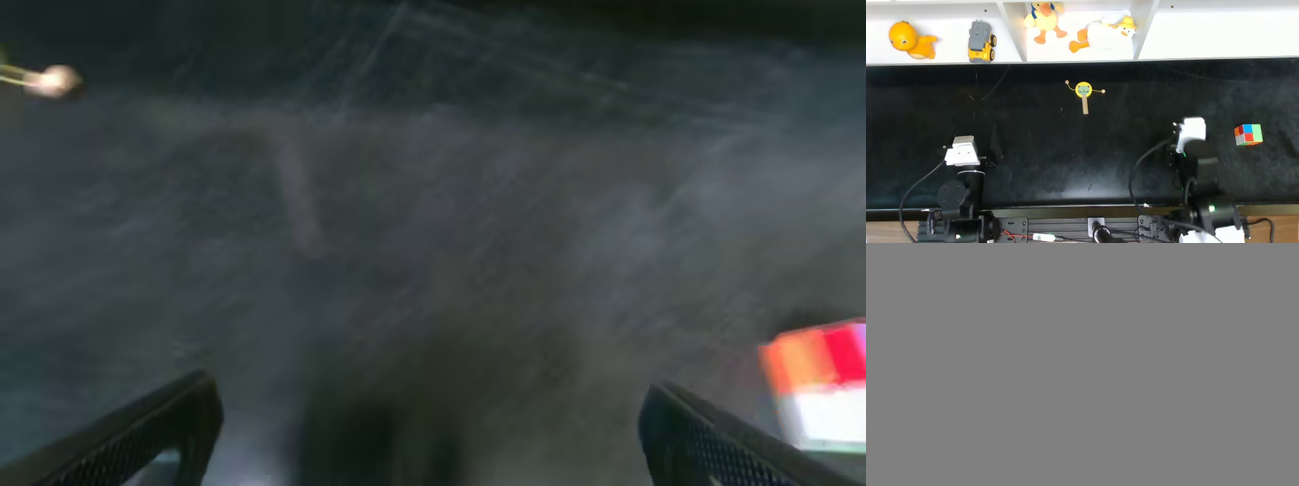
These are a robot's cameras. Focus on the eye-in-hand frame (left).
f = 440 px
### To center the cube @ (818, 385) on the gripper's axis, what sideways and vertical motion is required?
Right by 187 mm, then down by 86 mm

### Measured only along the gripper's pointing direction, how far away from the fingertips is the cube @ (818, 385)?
~86 mm

